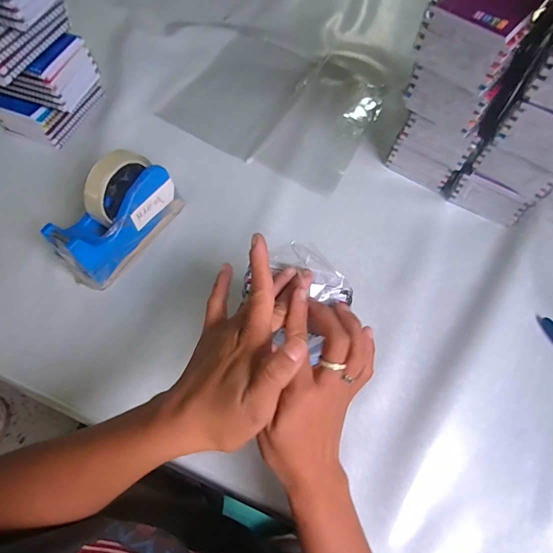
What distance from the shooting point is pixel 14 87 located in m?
0.462

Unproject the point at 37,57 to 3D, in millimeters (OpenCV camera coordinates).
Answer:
(-307, -282, 473)

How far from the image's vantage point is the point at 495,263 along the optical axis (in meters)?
0.471

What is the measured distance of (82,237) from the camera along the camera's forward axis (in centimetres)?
44.0

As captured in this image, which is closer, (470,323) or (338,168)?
(470,323)

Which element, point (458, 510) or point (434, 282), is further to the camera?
point (434, 282)

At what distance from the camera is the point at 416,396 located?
398mm

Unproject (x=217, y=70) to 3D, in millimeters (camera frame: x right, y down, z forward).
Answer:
(-103, -360, 644)

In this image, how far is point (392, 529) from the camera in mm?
346

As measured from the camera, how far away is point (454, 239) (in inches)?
19.41

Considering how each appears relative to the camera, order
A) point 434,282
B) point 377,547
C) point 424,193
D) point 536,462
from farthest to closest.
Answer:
point 424,193, point 434,282, point 536,462, point 377,547

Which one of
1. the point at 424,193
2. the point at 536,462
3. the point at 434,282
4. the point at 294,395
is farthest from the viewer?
the point at 424,193

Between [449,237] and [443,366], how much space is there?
18.0 centimetres

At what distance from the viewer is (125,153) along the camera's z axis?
0.418m

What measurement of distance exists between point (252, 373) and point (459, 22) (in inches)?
14.43

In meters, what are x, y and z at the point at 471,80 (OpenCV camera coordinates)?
(0.196, -0.197, 0.371)

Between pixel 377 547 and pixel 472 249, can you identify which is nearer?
pixel 377 547

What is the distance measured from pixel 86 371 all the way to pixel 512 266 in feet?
1.733

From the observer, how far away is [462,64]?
36.6cm

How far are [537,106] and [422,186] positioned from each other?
0.177 metres

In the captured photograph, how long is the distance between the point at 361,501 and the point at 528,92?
43.4 cm

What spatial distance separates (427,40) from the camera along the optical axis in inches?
14.79

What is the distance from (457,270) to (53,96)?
1.890 ft
